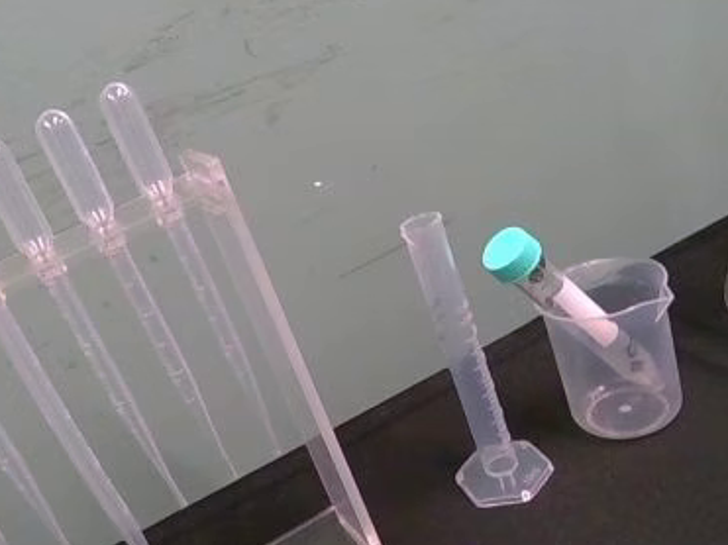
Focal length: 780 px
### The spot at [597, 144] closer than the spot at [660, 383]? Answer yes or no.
no

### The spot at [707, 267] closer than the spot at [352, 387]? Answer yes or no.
yes

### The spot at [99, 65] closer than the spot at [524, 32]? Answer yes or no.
yes

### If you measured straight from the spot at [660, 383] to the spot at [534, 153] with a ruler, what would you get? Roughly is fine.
40 centimeters

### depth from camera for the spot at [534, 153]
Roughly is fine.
70 centimeters

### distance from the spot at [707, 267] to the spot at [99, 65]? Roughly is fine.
41 centimeters

